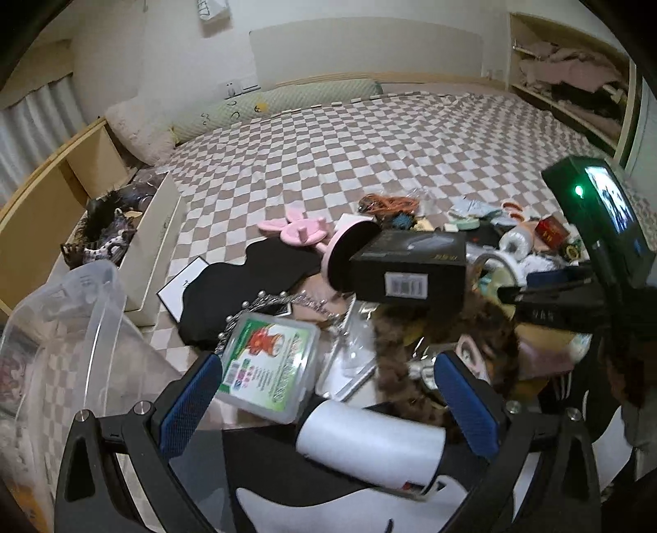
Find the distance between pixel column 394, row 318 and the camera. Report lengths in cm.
23.0 cm

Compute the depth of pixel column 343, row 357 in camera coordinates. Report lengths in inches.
10.7 in

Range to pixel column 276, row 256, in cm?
34.1 cm

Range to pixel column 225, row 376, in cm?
21.4 cm

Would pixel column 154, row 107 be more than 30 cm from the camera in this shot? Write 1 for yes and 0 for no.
1

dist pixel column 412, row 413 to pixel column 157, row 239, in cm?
46.4 cm

